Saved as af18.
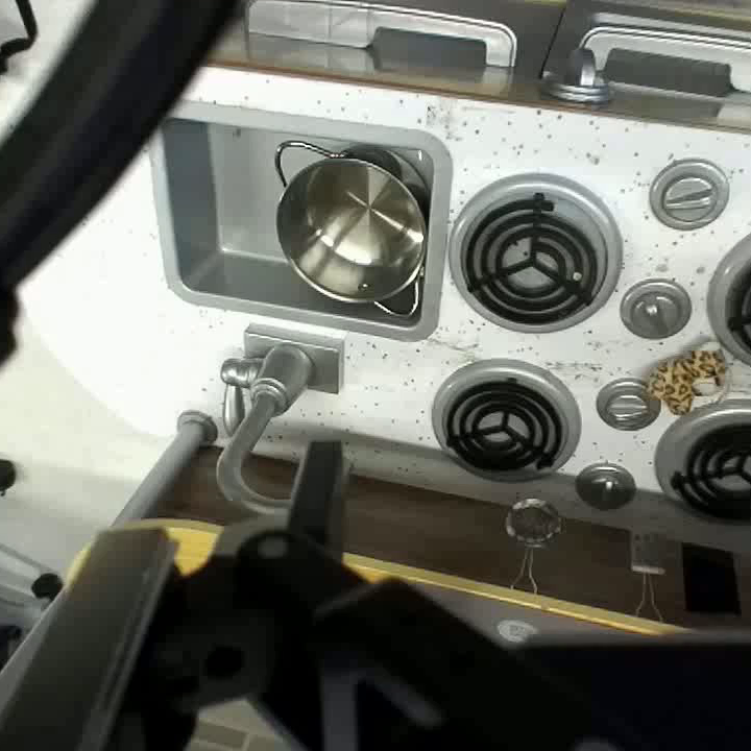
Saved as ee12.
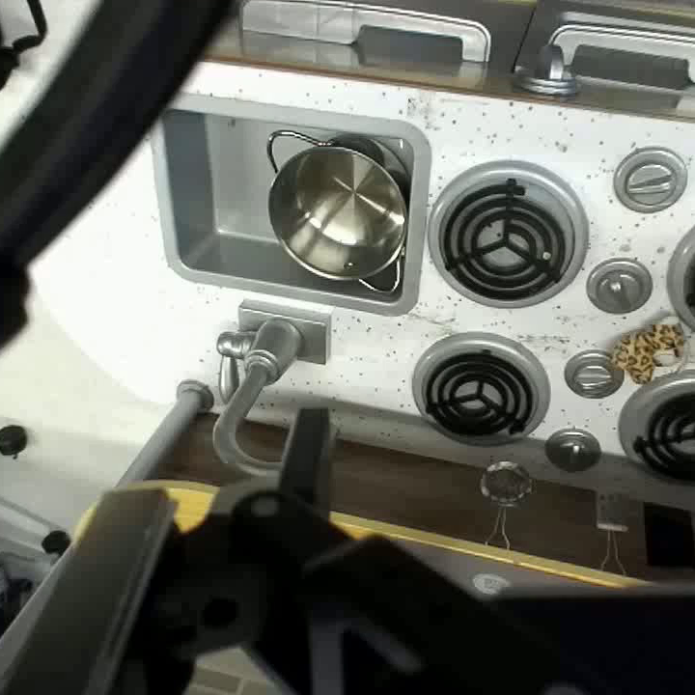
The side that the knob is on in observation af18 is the right.
